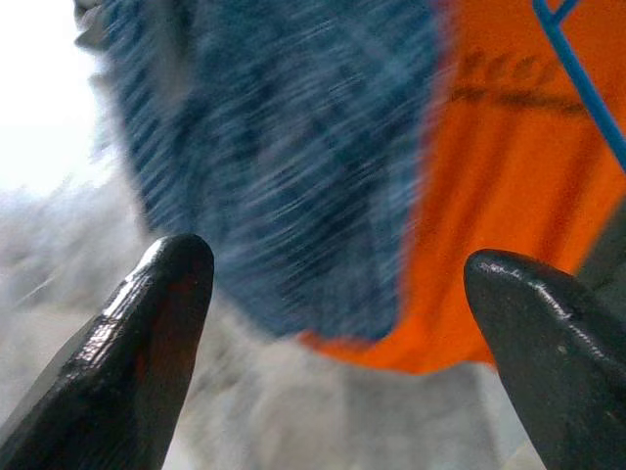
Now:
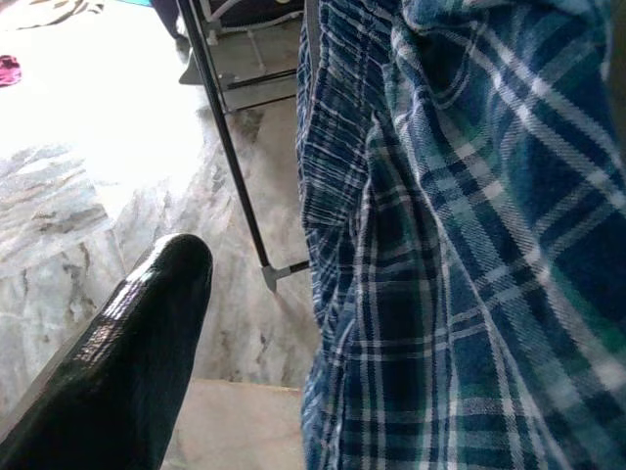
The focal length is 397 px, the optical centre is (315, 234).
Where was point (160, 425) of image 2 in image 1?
on the gripper
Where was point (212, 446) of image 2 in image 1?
hidden
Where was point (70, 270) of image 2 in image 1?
out of view
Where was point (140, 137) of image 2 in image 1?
[11, 81]
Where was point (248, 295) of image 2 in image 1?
[118, 236]
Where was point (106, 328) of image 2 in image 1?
on the gripper
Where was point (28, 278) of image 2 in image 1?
out of view
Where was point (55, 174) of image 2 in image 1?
out of view
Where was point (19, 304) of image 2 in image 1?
out of view
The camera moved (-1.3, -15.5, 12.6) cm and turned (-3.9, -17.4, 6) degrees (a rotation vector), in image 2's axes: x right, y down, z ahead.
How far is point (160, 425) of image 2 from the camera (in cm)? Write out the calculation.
Same point in image 1: it moves with the camera, so can't triangulate
Depth ~ 7.0 cm
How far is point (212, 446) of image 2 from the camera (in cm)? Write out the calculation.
Same point in image 1: hidden, so can't triangulate
Depth ~ 67.2 cm
